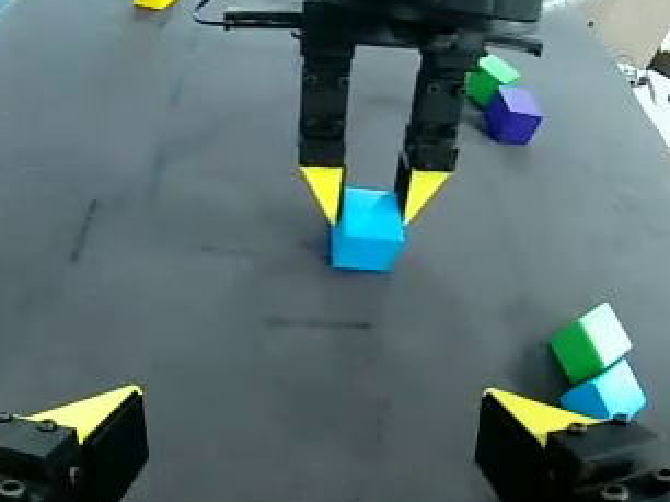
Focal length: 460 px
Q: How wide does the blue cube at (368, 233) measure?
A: 3.5 cm
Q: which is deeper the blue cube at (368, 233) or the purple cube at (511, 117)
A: the purple cube
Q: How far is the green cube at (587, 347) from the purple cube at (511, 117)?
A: 16.9 cm
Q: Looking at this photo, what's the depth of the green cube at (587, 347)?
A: 20.3 cm
